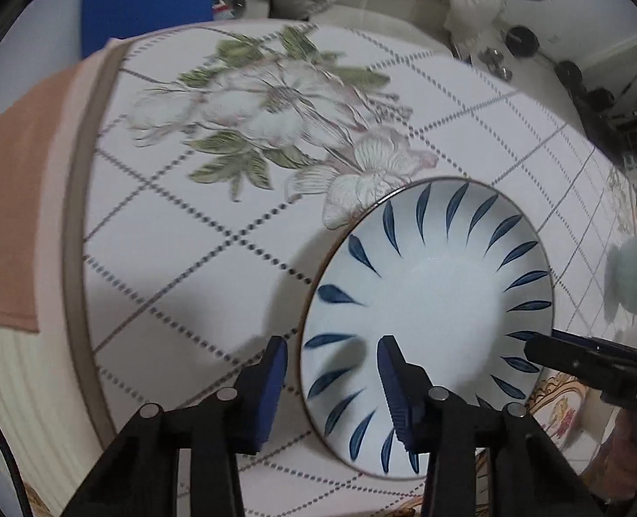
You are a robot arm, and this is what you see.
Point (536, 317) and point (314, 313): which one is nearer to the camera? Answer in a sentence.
Of point (536, 317) and point (314, 313), the one in front from the camera's view is point (314, 313).
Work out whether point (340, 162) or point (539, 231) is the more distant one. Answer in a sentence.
Between point (340, 162) and point (539, 231), the more distant from the lens is point (539, 231).
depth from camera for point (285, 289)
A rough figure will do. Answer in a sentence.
Point (285, 289) is at a depth of 122mm.
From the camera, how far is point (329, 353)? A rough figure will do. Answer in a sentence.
From where the picture was taken, point (329, 353) is about 114mm away.
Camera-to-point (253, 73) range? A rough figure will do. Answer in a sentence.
In this image, the depth of point (253, 73) is roughly 123mm.
